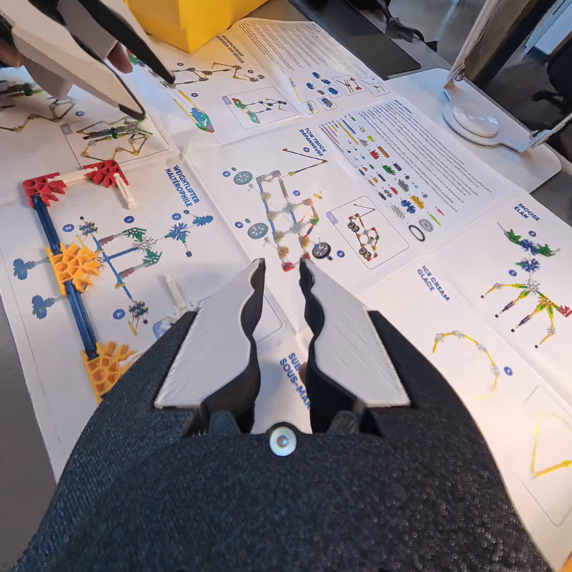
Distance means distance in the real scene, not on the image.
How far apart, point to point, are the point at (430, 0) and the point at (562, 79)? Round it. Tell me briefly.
Roughly 239cm in a straight line.
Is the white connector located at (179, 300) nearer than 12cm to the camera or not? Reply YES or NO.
NO.
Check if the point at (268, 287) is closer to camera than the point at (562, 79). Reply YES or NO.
YES.
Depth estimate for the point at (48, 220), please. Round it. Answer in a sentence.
It's roughly 17cm from the lens.
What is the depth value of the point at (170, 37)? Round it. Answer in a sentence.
I'd say 26cm.
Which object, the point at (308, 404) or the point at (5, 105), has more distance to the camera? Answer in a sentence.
The point at (5, 105) is deeper.
